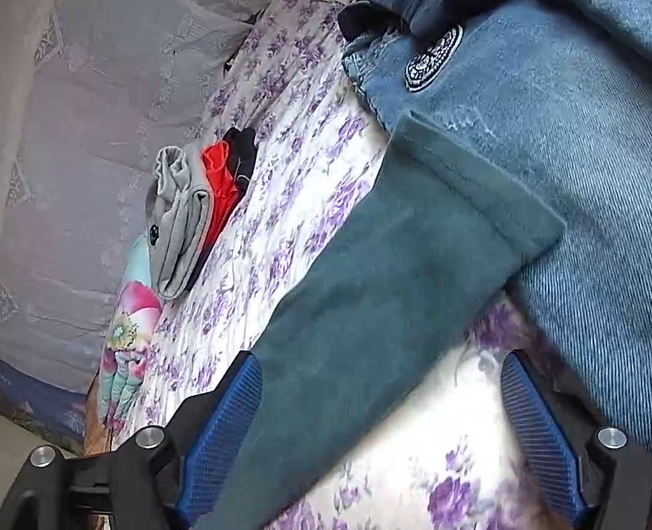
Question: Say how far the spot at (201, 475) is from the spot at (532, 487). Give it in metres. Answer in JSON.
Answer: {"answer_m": 0.083}

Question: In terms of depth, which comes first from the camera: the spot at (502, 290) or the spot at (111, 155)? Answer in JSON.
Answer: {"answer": "spot at (502, 290)"}

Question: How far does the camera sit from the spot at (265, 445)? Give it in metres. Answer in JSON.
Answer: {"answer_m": 0.184}

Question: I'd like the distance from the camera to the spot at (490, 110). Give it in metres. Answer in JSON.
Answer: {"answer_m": 0.140}

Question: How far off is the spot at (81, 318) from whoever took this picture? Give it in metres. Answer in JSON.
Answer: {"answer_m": 1.220}

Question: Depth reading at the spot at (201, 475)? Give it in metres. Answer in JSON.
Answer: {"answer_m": 0.076}

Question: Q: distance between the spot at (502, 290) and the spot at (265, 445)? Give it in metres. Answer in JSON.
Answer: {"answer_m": 0.134}

